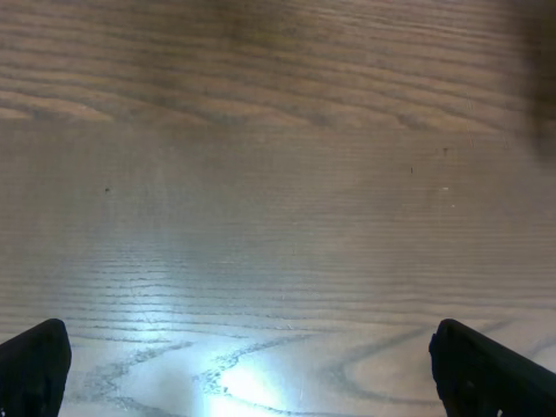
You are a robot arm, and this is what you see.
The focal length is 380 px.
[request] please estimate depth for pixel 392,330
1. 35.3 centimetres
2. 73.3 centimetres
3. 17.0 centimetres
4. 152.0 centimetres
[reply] 1
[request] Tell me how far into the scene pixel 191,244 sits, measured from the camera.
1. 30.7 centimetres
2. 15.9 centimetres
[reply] 1
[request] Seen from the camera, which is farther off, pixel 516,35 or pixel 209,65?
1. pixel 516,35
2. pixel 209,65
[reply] 1
